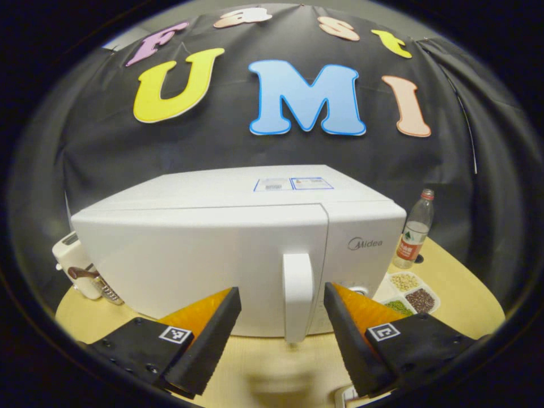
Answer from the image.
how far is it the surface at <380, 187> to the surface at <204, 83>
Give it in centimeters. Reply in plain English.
That's roughly 68.3 cm.
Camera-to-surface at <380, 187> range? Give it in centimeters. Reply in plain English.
It's about 53.3 cm away.
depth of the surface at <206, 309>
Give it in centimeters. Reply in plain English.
Maybe 9.4 cm.
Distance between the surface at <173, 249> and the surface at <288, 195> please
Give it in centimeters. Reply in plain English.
roughly 12.2 cm
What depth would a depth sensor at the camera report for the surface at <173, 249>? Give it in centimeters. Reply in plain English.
About 14.0 cm from the camera.
